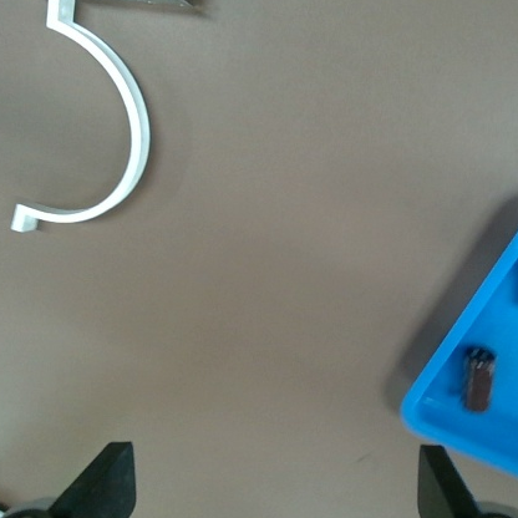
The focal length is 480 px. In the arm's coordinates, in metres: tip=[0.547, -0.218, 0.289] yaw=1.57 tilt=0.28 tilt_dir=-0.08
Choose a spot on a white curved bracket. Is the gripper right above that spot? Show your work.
White curved bracket: at (26, 217)
Where the gripper would land: (301, 238)
Gap right in the picture ≈ -0.242 m
Gap up in the picture ≈ 0.028 m
Picture right, in the arm's axes = (cos(yaw), sin(yaw)) = (cos(1.57), sin(1.57)) = (0.001, 1.000)
Picture up, in the arm's axes = (-sin(yaw), cos(yaw)) = (-1.000, 0.001)
Move = gap right × picture right + gap up × picture up = -0.242 × (0.001, 1.000) + 0.028 × (-1.000, 0.001) = (-0.028, -0.242) m
New position = tip + move = (0.547, -0.218) + (-0.028, -0.242) = (0.519, -0.460) m
Length of the move = √((-0.028)² + (-0.242)²) = 0.244 m
Lined up (within 0.02 m)? 0.244 ≥ 0.02, so no
